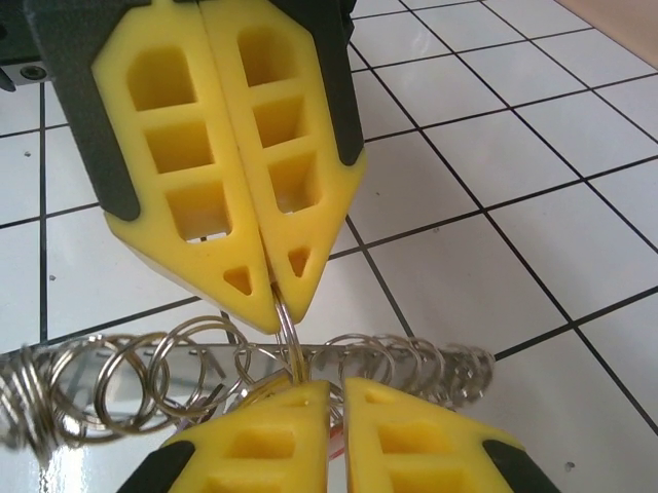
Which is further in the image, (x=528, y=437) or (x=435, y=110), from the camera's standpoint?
(x=435, y=110)

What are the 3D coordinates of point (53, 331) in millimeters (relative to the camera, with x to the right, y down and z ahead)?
(-160, 47, 233)

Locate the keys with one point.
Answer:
[263, 386]

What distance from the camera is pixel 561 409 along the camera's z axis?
0.223 m

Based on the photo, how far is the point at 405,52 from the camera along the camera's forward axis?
42.9cm

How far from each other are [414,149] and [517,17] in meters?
0.294

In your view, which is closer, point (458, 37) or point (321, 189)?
point (321, 189)

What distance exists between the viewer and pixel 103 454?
19.9 cm

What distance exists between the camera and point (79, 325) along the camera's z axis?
0.776ft

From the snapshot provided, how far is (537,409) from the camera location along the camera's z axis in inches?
8.78

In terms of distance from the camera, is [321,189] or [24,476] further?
[24,476]

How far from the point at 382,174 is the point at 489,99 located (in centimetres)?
15.6

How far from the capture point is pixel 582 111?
385mm

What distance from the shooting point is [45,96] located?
1.168ft

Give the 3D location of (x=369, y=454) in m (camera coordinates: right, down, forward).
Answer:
(0.006, 0.031, 0.060)

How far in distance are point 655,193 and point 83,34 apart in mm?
400

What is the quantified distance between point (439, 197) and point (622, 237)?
137mm

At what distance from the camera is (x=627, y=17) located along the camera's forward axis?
480 millimetres
